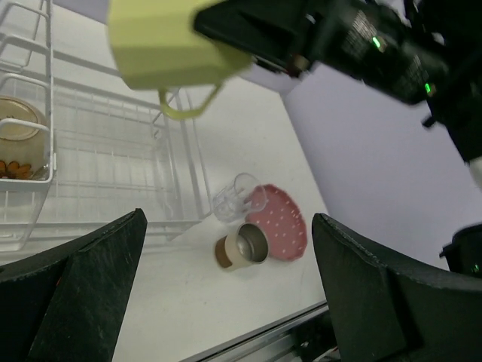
Which answer, left or right, is the mistaken side of the gripper where the mug at [160, 53] sits in the camera view? right
If a right-to-left scan line sweeps across the photo, does it pass the gripper after or before the mug at [160, 53]? before
